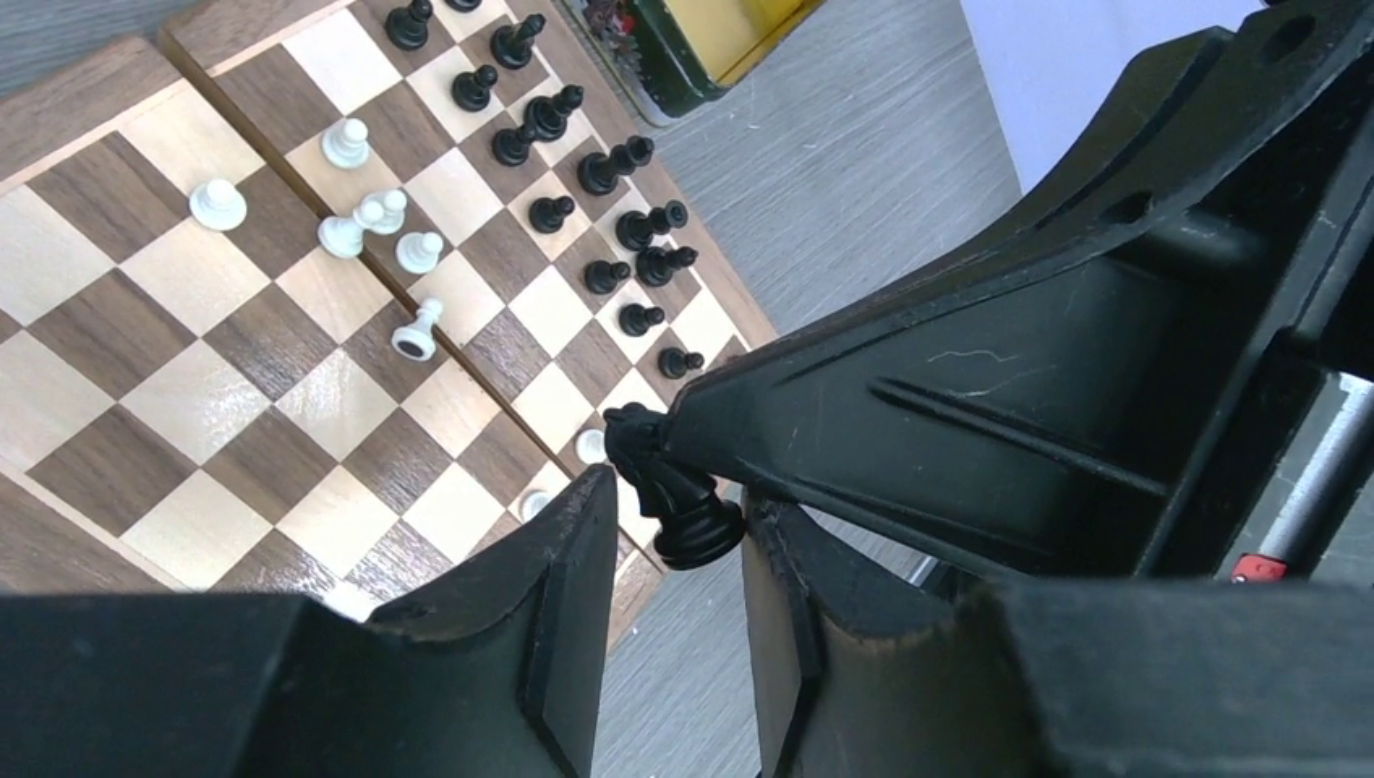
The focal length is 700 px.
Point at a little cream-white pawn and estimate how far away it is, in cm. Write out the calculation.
Location: (412, 341)
Edges: (403, 354), (442, 312)
Size in pixels = √((442 − 403)² + (354 − 312)²) = 57 px
Physical size ≈ 2.2 cm
Distance from the camera = focal length × physical size ÷ size in pixels = 700 × 2.2 ÷ 57 = 27.0 cm
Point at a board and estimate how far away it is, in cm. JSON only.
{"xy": [240, 454], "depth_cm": 23.7}
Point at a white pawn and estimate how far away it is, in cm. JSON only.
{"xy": [216, 201], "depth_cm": 22.6}
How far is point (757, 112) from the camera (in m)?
0.425
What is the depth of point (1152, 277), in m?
0.112
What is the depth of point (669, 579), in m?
0.375
